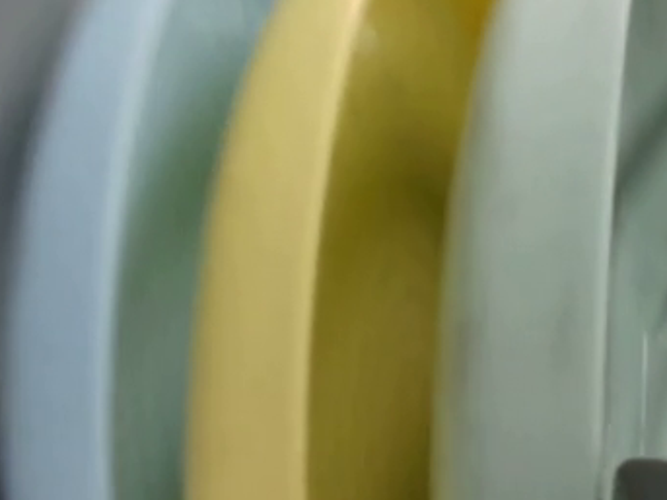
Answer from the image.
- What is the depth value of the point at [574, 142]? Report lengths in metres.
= 0.121
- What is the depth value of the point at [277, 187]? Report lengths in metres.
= 0.127
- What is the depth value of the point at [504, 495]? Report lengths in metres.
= 0.116
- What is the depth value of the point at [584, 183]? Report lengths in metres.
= 0.118
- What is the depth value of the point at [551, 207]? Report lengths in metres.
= 0.119
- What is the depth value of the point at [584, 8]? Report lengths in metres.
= 0.131
